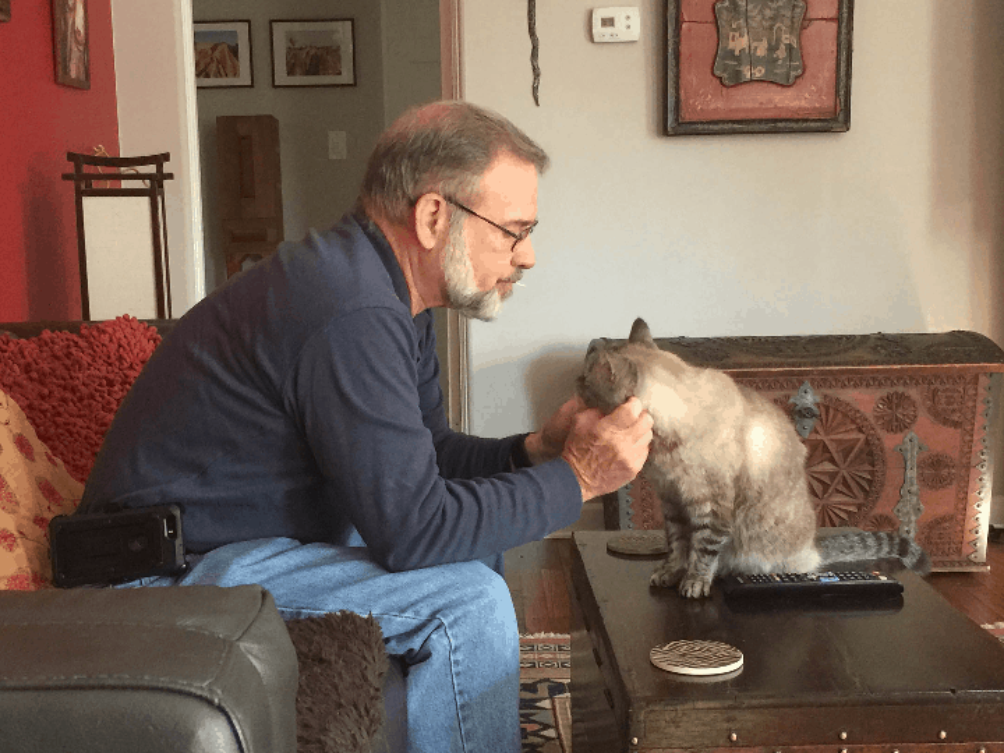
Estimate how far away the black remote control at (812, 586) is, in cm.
133.2
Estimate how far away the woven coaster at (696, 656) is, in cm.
109.7
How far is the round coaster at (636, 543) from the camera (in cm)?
160.0
